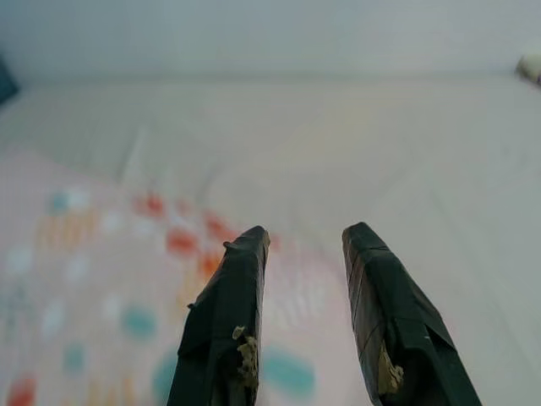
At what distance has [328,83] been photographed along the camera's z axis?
878 millimetres

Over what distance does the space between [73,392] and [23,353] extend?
0.048 meters

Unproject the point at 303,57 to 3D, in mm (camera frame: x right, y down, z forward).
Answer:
(80, -357, 880)

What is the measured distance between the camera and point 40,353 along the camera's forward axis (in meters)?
0.214

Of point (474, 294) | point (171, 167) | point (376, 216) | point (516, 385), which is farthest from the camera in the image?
point (171, 167)

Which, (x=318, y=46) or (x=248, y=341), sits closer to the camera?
(x=248, y=341)

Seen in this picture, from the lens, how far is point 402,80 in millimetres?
877

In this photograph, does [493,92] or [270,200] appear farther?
[493,92]

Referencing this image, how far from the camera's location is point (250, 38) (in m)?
0.854

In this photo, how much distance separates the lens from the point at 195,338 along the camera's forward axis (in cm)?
6.6

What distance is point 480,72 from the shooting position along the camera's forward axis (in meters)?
0.892

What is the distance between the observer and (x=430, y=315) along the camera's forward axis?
6.8cm

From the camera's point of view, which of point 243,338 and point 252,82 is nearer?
point 243,338

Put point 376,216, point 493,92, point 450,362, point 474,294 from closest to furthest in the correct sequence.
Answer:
point 450,362
point 474,294
point 376,216
point 493,92

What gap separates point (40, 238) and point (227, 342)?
282 mm

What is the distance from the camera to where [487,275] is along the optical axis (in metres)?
0.444

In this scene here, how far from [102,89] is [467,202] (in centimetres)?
85.6

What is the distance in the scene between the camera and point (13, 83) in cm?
89.3

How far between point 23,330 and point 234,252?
22.4 cm

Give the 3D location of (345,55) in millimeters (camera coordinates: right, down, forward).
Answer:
(185, -360, 872)

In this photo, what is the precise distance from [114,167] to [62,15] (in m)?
0.465

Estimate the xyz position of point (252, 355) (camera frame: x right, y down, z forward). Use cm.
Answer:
(-0.4, 3.0, 6.6)

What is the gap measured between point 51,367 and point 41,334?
1.04 inches
